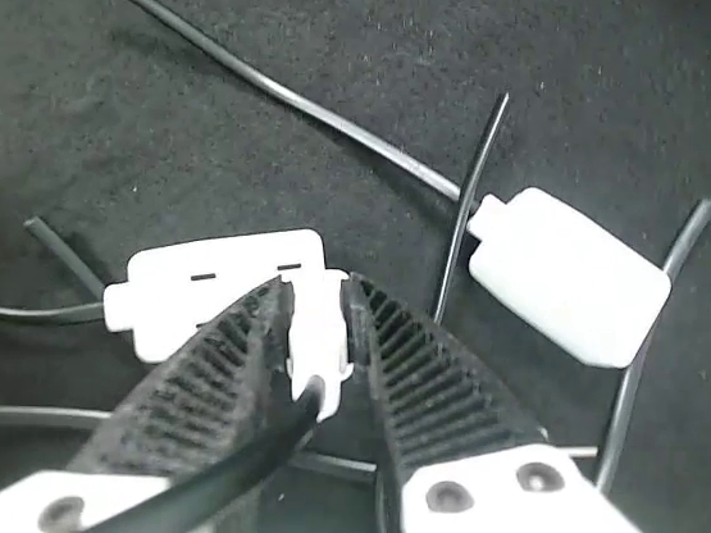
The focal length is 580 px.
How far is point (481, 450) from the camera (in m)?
0.082
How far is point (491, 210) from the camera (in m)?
0.165
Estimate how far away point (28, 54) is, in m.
0.176
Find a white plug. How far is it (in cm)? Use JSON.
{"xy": [575, 282], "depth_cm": 15.9}
